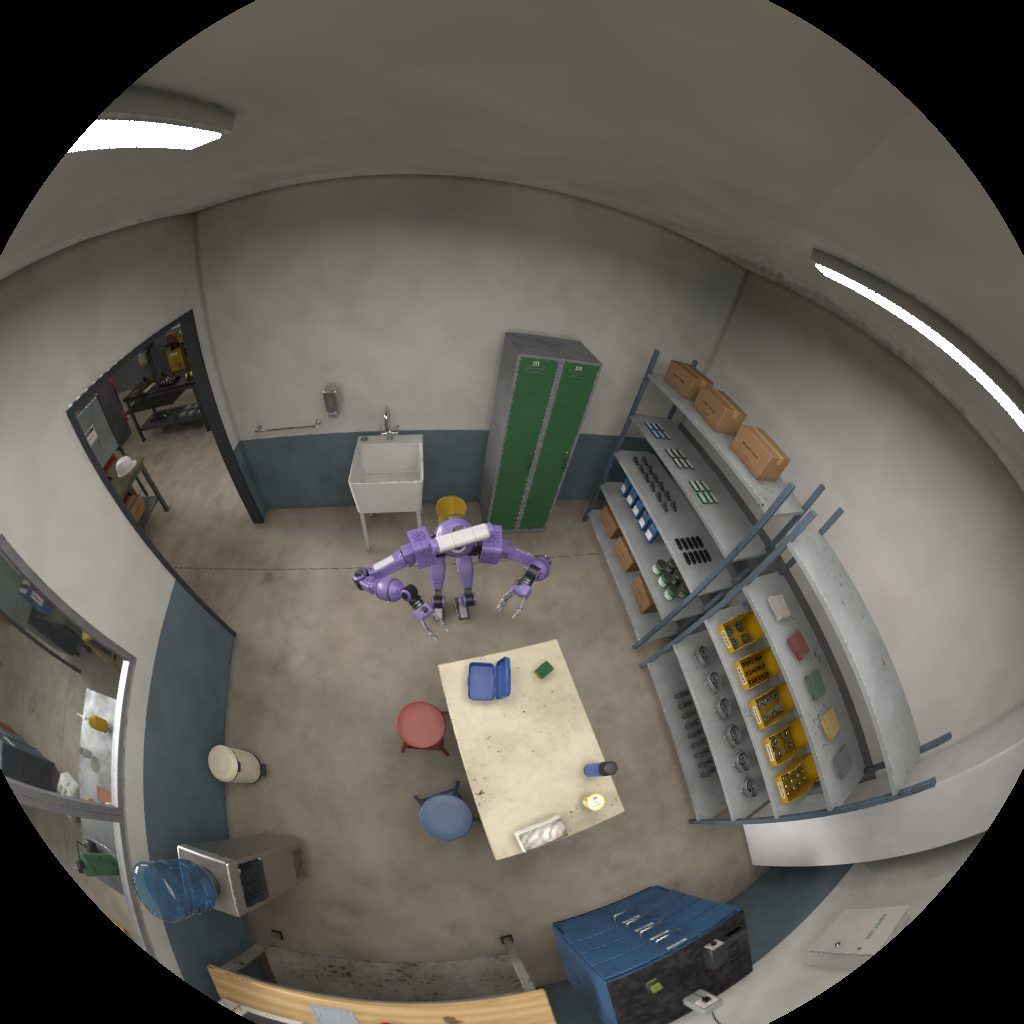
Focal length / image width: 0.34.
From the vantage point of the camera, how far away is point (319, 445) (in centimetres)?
263.9

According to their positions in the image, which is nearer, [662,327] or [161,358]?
[662,327]

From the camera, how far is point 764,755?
1261 mm

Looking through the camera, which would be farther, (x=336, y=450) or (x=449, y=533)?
(x=336, y=450)

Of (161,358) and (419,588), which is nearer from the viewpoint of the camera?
(419,588)

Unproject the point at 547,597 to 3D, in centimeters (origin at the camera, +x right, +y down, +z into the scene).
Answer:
(31.0, 74.6, 293.7)

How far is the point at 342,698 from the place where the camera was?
2029 mm

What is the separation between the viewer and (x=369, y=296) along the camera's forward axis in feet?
6.11

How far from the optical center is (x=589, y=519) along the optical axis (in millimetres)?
3495

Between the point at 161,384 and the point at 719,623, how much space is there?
6.96 meters

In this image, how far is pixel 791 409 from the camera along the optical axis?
1939mm

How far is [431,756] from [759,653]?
7.563 ft

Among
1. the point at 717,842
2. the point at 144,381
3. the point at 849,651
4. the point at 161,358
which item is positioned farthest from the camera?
the point at 161,358

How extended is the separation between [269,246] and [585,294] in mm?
2253

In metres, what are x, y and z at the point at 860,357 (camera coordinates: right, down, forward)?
(2.294, -1.017, 1.262)

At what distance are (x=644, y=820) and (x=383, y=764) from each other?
192.3 centimetres

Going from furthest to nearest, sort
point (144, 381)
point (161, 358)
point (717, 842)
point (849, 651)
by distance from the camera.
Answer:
point (161, 358), point (144, 381), point (717, 842), point (849, 651)

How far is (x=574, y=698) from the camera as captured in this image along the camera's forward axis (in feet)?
5.47

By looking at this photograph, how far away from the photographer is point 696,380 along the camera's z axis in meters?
2.05

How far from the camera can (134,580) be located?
1026mm

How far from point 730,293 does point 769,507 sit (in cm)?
212.3

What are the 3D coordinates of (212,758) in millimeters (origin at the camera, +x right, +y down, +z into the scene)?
(-1876, 1544, 1164)

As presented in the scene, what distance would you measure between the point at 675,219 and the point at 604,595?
2.99m
